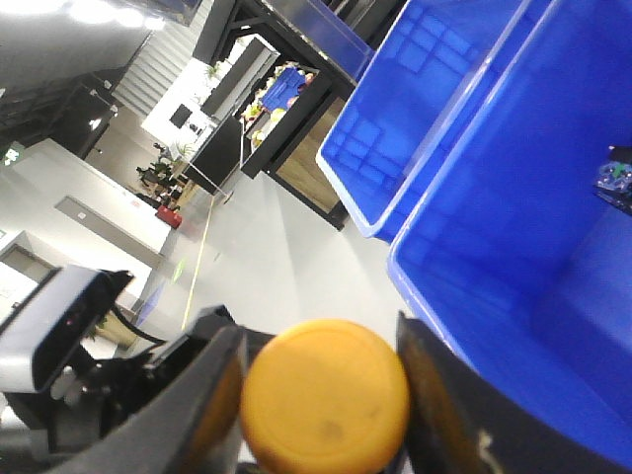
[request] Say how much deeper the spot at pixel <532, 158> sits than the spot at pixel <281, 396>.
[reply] Around 12.9 in deeper.
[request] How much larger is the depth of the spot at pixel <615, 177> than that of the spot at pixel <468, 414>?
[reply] Close to 12.3 in.
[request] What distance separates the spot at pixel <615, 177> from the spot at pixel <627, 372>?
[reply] I'd say 5.9 in.
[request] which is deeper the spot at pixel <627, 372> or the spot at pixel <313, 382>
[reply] That's the spot at pixel <627, 372>.
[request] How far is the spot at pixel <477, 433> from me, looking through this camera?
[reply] It's 2.7 in away.
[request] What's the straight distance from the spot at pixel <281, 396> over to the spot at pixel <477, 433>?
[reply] About 1.8 in, straight-line.
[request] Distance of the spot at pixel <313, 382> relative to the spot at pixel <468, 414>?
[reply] I'd say 1.5 in.
